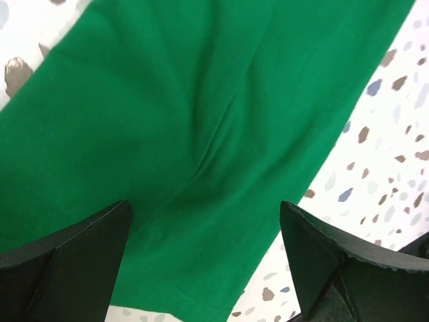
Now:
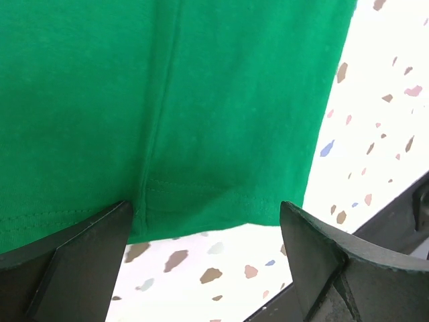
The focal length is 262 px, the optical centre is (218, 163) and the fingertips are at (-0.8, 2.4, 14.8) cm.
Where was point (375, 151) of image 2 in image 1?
[387, 202]
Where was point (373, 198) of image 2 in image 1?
[382, 243]
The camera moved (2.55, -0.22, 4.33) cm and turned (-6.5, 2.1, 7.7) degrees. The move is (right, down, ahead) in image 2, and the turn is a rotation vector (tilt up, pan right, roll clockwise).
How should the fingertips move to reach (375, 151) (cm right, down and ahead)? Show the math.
Match in image 1: (387, 202)
Lens distortion: small
Corrected for the turn = (387, 202) rotated by (6.5, -2.1, -7.7) degrees = (374, 150)
Disparity in x = 374 - 375 = -1 px, too small to triangulate
Depth ~ 25.3 cm
Right of the camera = (x - centre x) * depth / focal length = (375 - 218) * 25.3 / 262 = 15.2 cm
Down from the camera = (y - centre y) * depth / focal length = (151 - 163) * 25.3 / 262 = -1.2 cm
Offset = (right, down, depth) - fingertips = (15.2, -1.2, 25.3) - (-0.8, 2.4, 14.8) = (16.0, -3.6, 10.5) cm
Would closing now pinch that exact spot? no
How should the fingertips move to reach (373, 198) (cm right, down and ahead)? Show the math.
Match in image 1: (382, 243)
Lens distortion: small
Corrected for the turn = (382, 243) rotated by (6.5, -2.1, -7.7) degrees = (372, 189)
Disparity in y = 189 - 198 = -9 px, too small to triangulate
Depth ~ 28.1 cm
Right of the camera = (x - centre x) * depth / focal length = (373 - 218) * 28.1 / 262 = 16.6 cm
Down from the camera = (y - centre y) * depth / focal length = (198 - 163) * 28.1 / 262 = 3.8 cm
Offset = (right, down, depth) - fingertips = (16.6, 3.8, 28.1) - (-0.8, 2.4, 14.8) = (17.4, 1.4, 13.3) cm
Would closing now pinch that exact spot? no
